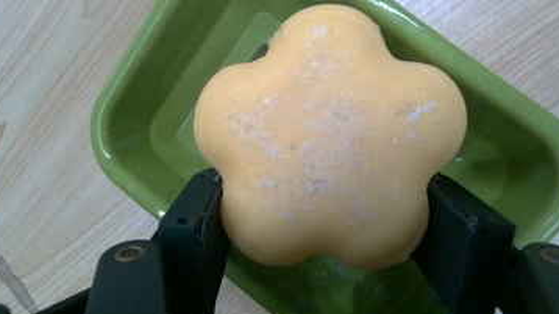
Input: Does the flower-shaped orange soap stretch wider than 3 centimetres? (Y/N)
Output: Y.
Input: depth of the flower-shaped orange soap
Give it in cm.
Output: Roughly 6.9 centimetres from the viewpoint.
